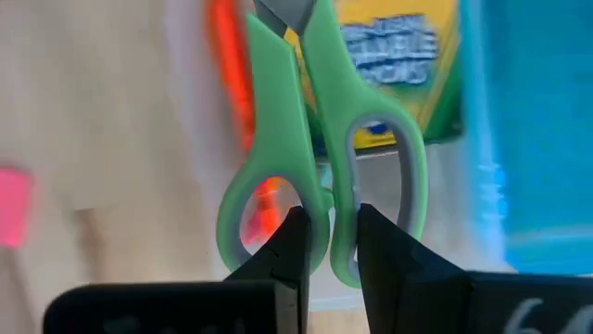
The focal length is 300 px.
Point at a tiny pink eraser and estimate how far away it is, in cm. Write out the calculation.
Location: (15, 179)
Opposite edges: (16, 170), (16, 247)
Size in the image = 247 - 170 = 77 px
Physical size ≈ 5.0 cm
Distance from the camera = focal length · physical size / size in the image = 300 · 5.0 / 77 = 19.5 cm
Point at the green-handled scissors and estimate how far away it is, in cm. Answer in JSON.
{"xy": [353, 105], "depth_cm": 9.6}
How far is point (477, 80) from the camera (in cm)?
15.9
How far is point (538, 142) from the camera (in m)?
0.16
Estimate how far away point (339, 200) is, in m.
0.10
